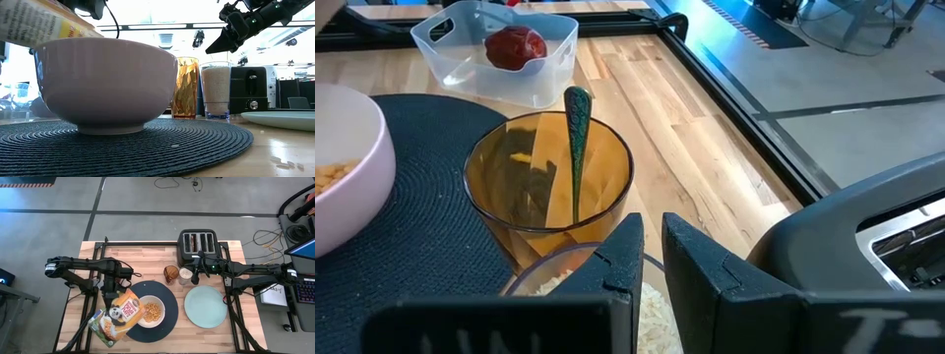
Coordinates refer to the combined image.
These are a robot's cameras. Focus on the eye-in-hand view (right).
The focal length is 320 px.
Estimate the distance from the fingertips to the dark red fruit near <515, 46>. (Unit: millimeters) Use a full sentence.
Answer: The separation between the fingertips and the dark red fruit near <515, 46> measures 434 mm.
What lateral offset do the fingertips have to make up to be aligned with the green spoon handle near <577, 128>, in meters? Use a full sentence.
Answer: The left/right gap between the gripper fingers and the green spoon handle near <577, 128> measures 0.042 m to the left.
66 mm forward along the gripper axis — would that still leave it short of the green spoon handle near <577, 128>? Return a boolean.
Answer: True
